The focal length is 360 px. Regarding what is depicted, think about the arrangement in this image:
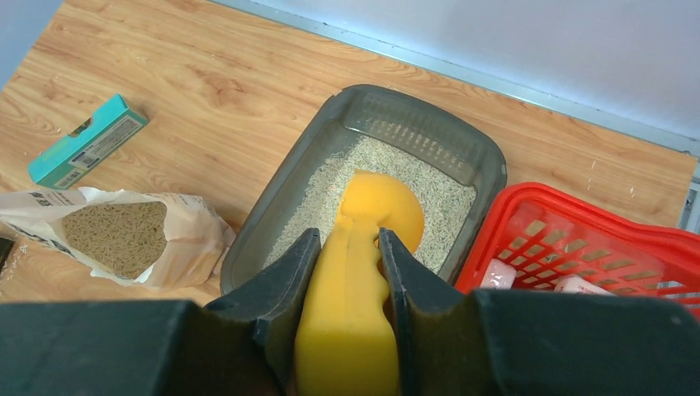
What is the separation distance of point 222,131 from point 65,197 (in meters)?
0.273

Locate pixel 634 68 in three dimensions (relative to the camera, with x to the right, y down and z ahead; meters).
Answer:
(0.347, -0.154, 0.422)

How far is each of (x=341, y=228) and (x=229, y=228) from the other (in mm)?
399

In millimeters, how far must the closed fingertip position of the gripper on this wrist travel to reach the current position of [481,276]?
136

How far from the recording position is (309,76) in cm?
57.5

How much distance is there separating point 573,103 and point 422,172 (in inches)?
9.56

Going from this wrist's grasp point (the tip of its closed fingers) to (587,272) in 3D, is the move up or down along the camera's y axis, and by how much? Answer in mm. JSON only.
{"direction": "down", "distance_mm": 49}

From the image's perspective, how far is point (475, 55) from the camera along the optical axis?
1.718 ft

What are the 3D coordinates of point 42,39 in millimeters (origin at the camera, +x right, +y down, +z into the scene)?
(-593, -307, 685)

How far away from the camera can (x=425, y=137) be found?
447mm

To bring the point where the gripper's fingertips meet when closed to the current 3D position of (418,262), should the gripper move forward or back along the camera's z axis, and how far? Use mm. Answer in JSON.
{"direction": "back", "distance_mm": 44}

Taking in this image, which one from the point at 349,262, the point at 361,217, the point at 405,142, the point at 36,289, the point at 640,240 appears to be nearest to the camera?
the point at 349,262

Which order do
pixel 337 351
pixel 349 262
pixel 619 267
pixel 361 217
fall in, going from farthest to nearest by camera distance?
pixel 619 267
pixel 361 217
pixel 349 262
pixel 337 351

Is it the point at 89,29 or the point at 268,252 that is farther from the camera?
the point at 89,29

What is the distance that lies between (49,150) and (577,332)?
28.57 inches

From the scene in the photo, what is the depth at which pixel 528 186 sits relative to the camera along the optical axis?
0.808 ft

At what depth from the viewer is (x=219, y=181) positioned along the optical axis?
55.3cm

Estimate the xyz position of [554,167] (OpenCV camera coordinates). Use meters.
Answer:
(0.284, -0.039, 0.480)

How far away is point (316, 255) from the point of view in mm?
125

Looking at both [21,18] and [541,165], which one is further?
[21,18]

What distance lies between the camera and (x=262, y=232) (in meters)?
0.454

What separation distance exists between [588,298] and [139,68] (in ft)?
2.480

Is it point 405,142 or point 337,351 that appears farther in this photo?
point 405,142

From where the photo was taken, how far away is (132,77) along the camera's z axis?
0.630 metres

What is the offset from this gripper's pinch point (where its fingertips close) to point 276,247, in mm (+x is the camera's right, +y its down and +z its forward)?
(-93, 56, 356)

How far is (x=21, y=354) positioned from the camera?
0.103 feet

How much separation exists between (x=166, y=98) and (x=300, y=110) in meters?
0.244
